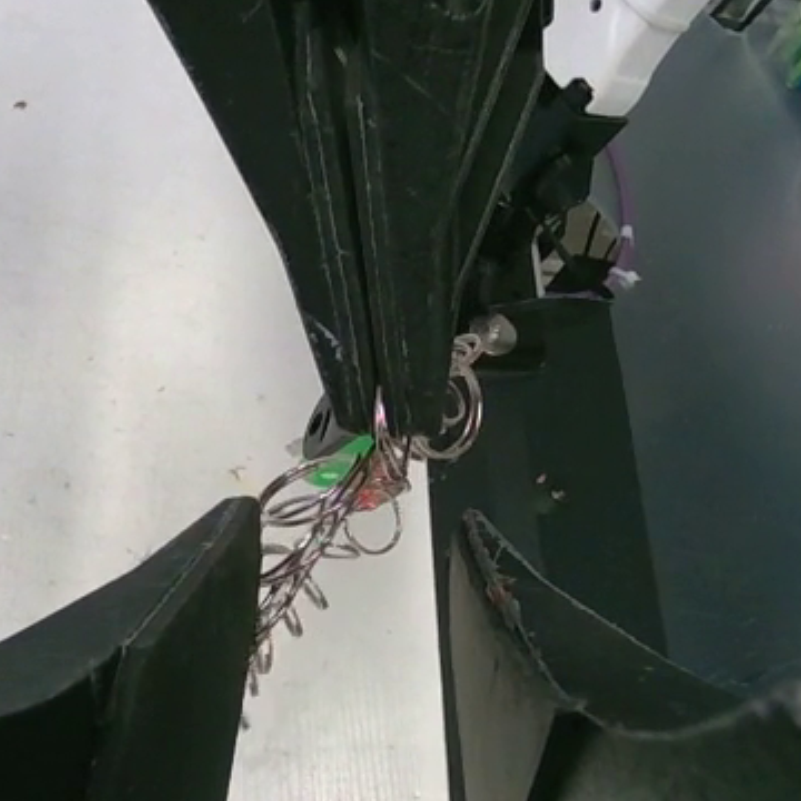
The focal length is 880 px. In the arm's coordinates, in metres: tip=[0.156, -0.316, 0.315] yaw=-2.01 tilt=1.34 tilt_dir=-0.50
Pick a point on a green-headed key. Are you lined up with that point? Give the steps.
Green-headed key: at (330, 470)
Going straight down, the gripper lands at: (222, 727)
Offset right in the image ≈ -0.002 m
Offset up in the image ≈ 0.016 m
Image right, in the arm's axes = (cos(yaw), sin(yaw)) = (cos(-2.01), sin(-2.01)) = (-0.425, -0.905)
Image up, in the arm's axes = (-sin(yaw), cos(yaw)) = (0.905, -0.425)
Move = offset right · image right + offset up · image up = -0.002 · (-0.425, -0.905) + 0.016 · (0.905, -0.425) = (0.015, -0.005) m
Goal = tip + move = (0.156, -0.316) + (0.015, -0.005) = (0.171, -0.321) m
Length of the move = √(0.015² + (-0.005)²) = 0.016 m
Lined up (within 0.02 m)? 0.016 < 0.02, so yes
